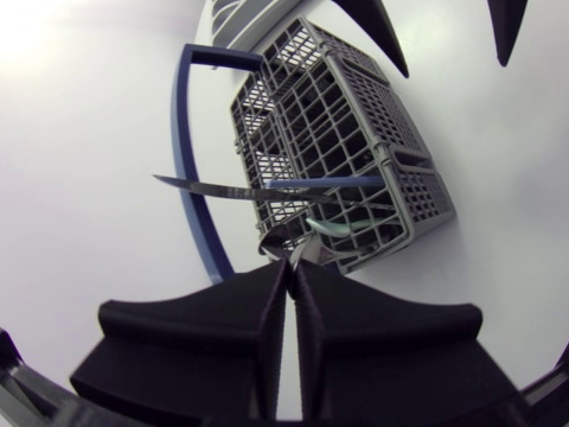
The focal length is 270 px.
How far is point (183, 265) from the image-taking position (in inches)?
25.52

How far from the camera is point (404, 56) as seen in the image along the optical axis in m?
0.241

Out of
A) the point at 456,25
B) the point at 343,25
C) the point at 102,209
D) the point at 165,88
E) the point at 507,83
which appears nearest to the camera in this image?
the point at 507,83

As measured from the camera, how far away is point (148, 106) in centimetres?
69.4

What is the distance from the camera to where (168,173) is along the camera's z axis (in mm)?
689

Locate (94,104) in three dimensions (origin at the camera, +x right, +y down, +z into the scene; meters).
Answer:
(-0.549, -0.297, 0.581)

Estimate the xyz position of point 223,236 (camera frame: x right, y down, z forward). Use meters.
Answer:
(-0.139, 0.054, 0.600)

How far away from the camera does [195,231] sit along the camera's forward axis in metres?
0.153

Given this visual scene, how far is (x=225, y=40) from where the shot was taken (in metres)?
0.499

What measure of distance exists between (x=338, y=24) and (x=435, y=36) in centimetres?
15.2

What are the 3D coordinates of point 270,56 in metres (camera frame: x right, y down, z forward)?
(-0.015, -0.159, 0.240)

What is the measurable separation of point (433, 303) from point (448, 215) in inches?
4.03

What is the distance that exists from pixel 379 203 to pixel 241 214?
39.1cm

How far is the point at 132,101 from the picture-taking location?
0.661m

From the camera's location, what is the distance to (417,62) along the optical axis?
231 mm

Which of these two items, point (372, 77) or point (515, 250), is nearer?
point (515, 250)

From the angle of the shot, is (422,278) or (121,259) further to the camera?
(121,259)

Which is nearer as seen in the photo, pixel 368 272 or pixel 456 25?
pixel 456 25

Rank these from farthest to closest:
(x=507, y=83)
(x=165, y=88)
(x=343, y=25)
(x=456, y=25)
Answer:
(x=165, y=88) → (x=343, y=25) → (x=456, y=25) → (x=507, y=83)

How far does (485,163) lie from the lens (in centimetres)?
19.4

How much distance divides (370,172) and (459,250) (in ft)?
0.464

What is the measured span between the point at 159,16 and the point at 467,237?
1.209 m

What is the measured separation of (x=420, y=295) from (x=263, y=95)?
0.269 m
